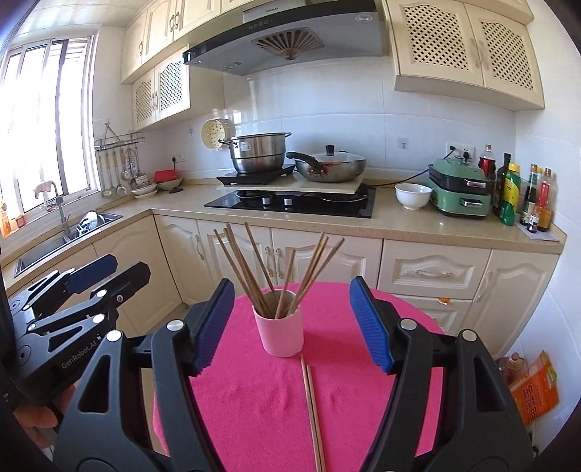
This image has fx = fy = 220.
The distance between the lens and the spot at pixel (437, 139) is 90 cm.
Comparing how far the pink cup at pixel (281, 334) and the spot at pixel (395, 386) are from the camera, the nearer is the spot at pixel (395, 386).
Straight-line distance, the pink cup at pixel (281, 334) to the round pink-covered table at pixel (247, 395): 12 cm.
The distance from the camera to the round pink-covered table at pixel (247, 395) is 28 cm.
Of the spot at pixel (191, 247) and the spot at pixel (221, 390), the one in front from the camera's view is the spot at pixel (221, 390).
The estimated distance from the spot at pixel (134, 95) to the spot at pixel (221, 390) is 195 cm.
